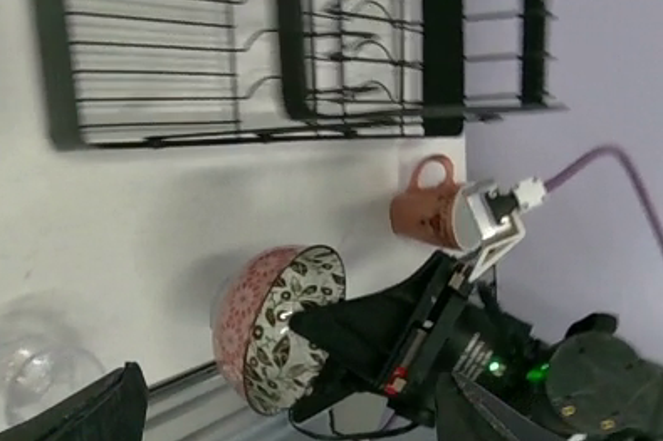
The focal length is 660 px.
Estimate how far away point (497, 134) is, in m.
0.820
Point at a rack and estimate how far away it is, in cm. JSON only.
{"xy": [203, 19], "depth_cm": 49.5}
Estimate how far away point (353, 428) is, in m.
0.712
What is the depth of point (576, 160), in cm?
76.4
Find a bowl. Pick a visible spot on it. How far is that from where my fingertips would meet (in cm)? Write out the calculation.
Where the fingertips would meet: at (288, 382), depth: about 14.9 cm
Bowl: at (271, 366), depth: about 44.7 cm
Ahead = object depth - fingertip depth = 44.7 - 14.9 = 29.8 cm
Right of the fingertips: about -2.4 cm
Down from the fingertips: about 2.4 cm
Total distance = sqrt(ahead^2 + right^2 + down^2) = sqrt(29.8^2 + (-2.4)^2 + 2.4^2) = 30.0 cm
